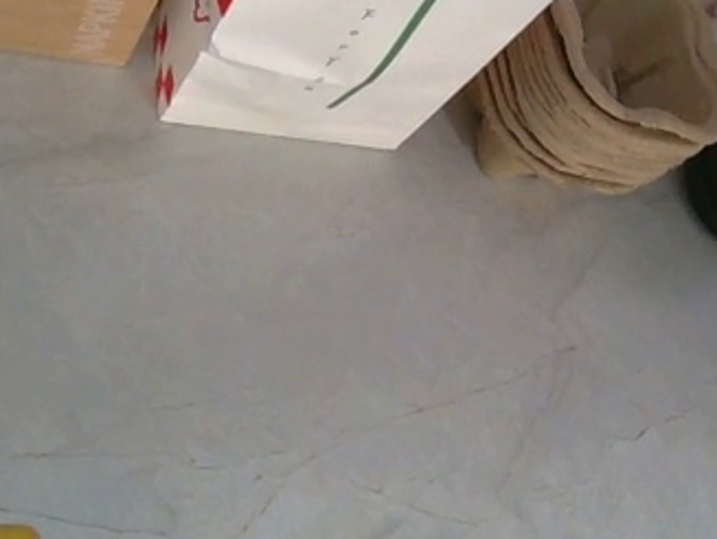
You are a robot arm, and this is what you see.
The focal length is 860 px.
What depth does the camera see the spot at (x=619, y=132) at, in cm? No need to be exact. Its depth is about 35 centimeters.
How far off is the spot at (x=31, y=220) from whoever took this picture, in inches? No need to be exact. That's 12 inches.
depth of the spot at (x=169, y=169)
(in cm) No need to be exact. The camera is 34 centimeters from the spot at (x=169, y=169).
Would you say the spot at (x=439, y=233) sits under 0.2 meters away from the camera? No
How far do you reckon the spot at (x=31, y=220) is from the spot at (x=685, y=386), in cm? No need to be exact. That's roughly 32 centimeters.
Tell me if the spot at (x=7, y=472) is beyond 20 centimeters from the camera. Yes
